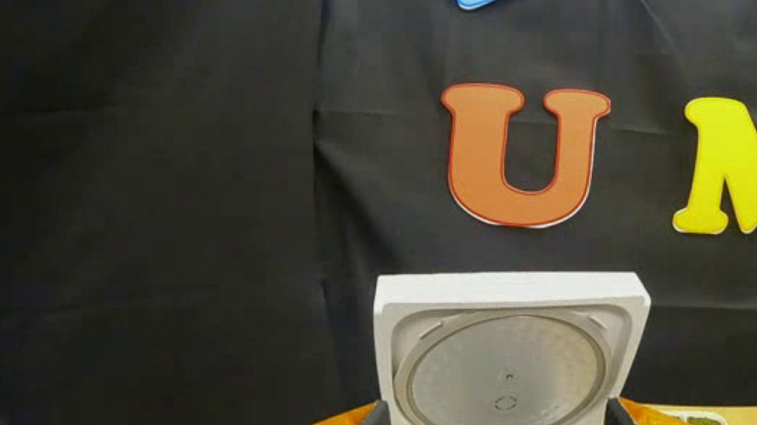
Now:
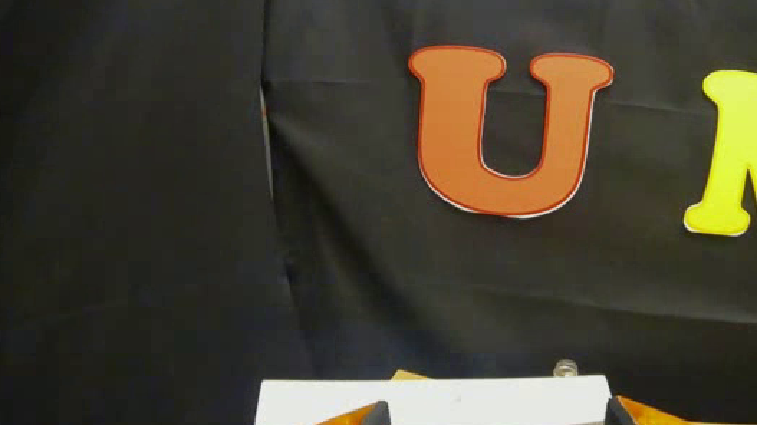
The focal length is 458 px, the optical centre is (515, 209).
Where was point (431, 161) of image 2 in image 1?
[460, 181]
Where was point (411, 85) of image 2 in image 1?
[443, 116]
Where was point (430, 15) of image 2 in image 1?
[459, 56]
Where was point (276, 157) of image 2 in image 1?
[319, 177]
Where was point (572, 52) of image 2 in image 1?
[577, 88]
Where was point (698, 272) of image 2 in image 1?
[687, 266]
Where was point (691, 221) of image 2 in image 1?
[679, 224]
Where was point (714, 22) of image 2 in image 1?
[690, 57]
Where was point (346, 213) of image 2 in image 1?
[383, 225]
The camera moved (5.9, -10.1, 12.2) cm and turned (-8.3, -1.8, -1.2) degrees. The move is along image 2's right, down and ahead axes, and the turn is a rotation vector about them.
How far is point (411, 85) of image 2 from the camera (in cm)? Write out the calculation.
Match in image 1: (443, 116)
Lens distortion: too large to triangulate
Depth by eye ≈ 67.8 cm
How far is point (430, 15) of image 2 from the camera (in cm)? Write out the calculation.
Match in image 1: (459, 56)
Lens distortion: too large to triangulate
Depth by eye ≈ 64.0 cm
